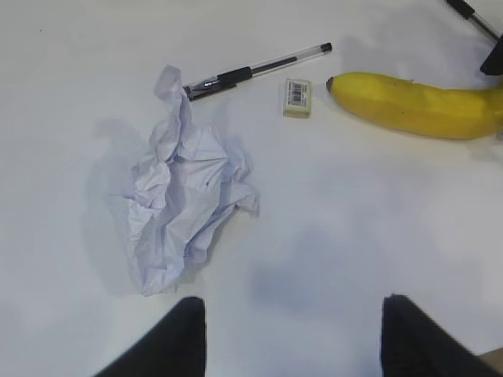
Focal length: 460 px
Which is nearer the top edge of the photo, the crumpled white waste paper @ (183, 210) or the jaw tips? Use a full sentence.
The crumpled white waste paper @ (183, 210) is nearer the top of the photo than the jaw tips.

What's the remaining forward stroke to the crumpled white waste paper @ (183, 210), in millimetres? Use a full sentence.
Looking down the gripper's axis, the fingertips are behind the crumpled white waste paper @ (183, 210) by 177 millimetres.

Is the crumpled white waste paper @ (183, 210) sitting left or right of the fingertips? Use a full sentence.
Relative to the gripper, the crumpled white waste paper @ (183, 210) is on the left.

